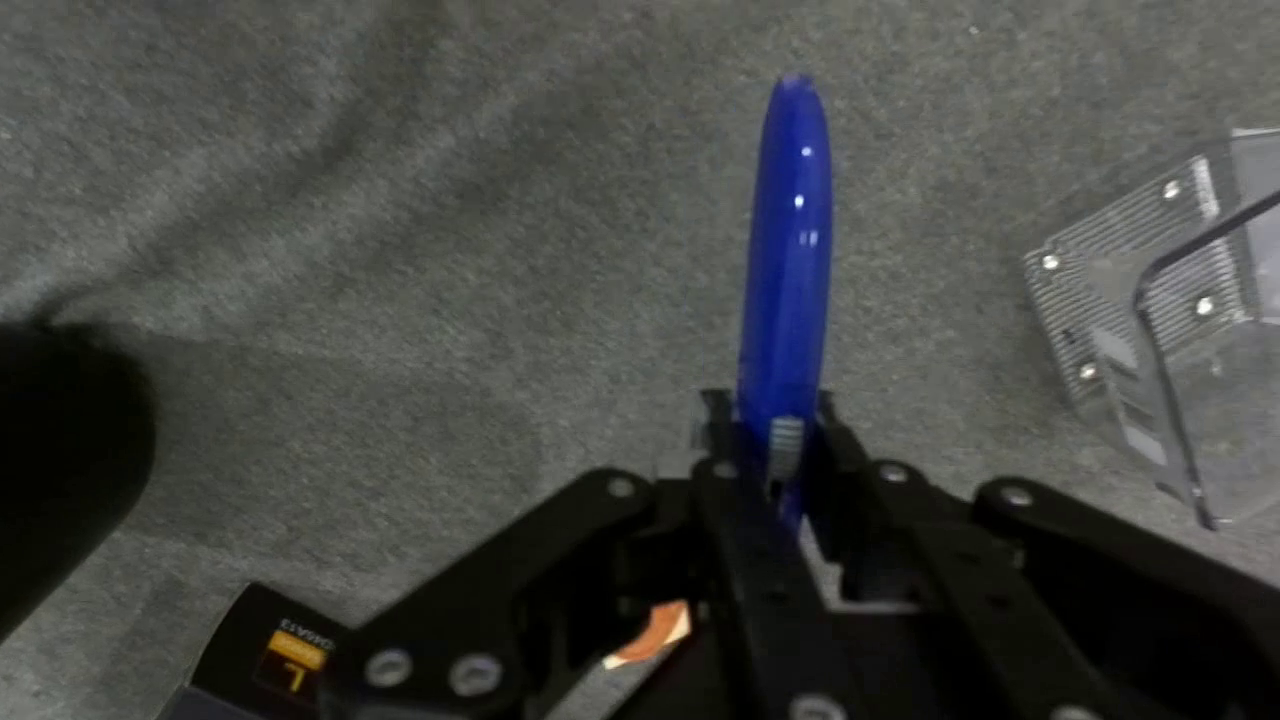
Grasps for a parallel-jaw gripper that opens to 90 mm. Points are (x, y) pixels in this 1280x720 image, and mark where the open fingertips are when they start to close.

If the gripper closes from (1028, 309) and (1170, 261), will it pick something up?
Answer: No

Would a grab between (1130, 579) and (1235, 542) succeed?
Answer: No

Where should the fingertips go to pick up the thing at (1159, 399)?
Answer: [[1110, 454], [1199, 424]]

